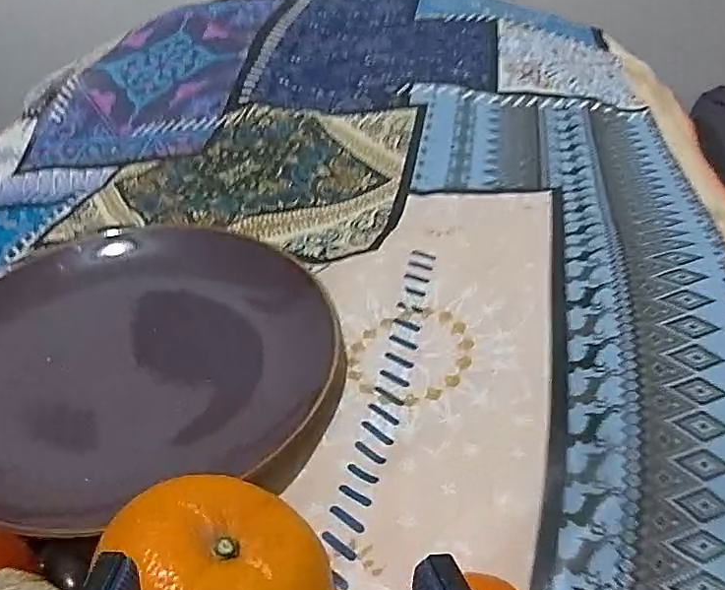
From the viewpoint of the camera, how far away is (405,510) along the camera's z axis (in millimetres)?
192

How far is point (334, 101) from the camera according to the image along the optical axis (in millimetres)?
481

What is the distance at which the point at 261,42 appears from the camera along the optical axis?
0.536 metres

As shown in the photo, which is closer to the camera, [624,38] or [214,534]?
[214,534]

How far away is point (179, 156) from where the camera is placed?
0.458m

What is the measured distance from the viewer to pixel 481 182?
0.379 m

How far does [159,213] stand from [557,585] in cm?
31.7

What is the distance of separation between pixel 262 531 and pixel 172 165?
0.365m

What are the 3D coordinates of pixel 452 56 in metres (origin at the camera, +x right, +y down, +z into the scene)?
(0.082, -0.210, 0.503)

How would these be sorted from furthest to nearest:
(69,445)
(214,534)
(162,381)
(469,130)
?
1. (469,130)
2. (162,381)
3. (69,445)
4. (214,534)

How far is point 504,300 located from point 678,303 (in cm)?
7.6

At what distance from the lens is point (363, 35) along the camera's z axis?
0.550 meters

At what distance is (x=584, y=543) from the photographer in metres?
0.171

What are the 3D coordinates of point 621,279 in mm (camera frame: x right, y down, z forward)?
(111, -11, 247)

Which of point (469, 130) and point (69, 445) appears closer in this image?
point (69, 445)

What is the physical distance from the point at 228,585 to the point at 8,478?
12.2 cm

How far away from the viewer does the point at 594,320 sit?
23.4cm

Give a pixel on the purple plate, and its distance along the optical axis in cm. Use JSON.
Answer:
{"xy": [121, 369], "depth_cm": 25.1}
